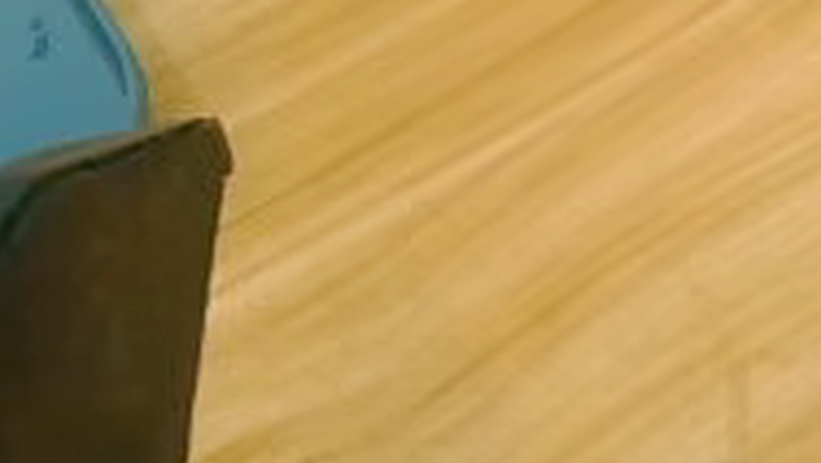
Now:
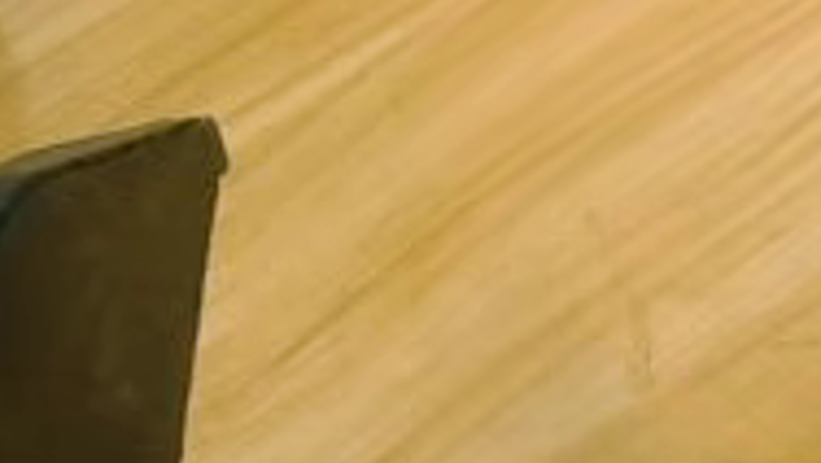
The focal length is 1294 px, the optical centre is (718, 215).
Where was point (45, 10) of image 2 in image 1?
[242, 92]
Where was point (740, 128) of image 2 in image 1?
out of view
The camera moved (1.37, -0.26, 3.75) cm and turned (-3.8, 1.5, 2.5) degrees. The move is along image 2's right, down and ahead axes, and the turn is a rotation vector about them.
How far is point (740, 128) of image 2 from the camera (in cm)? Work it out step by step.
In image 1: out of view, so can't triangulate
Depth by eye: about 25.6 cm
